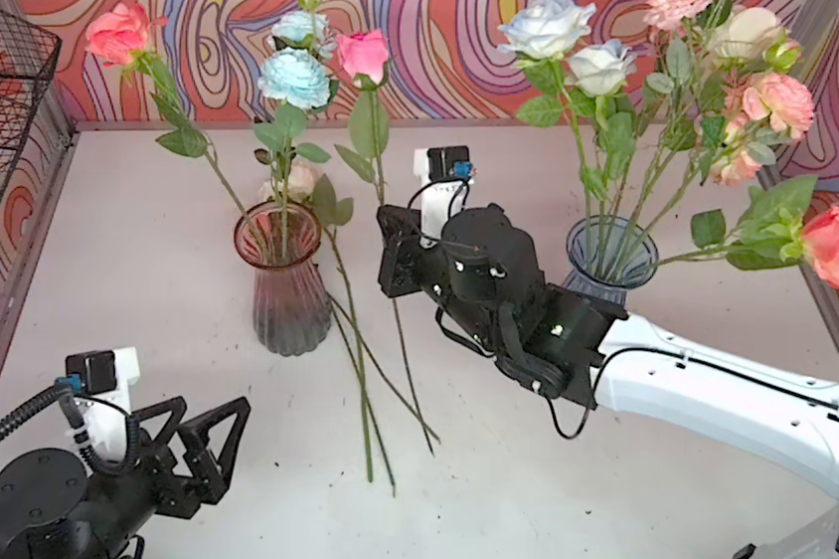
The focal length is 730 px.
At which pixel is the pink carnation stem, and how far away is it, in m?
(694, 2), 0.699 m
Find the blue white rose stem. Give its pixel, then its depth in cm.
(596, 74), 74.4 cm
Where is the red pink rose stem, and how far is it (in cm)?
(118, 35), 73.5 cm
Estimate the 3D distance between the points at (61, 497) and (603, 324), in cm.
40.2
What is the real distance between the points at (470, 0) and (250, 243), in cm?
53.0
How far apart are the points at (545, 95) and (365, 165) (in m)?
0.196
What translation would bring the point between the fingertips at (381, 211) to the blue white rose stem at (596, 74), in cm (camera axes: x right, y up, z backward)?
22.0, 14.1, 2.3
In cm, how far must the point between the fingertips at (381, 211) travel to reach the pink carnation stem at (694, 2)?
36.8
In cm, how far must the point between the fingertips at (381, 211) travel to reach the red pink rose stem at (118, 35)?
32.1
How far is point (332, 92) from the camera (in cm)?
79.4
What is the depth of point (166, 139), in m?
0.783
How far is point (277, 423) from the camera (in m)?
0.918
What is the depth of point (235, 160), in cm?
80.7
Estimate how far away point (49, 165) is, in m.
1.236
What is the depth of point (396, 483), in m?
0.862
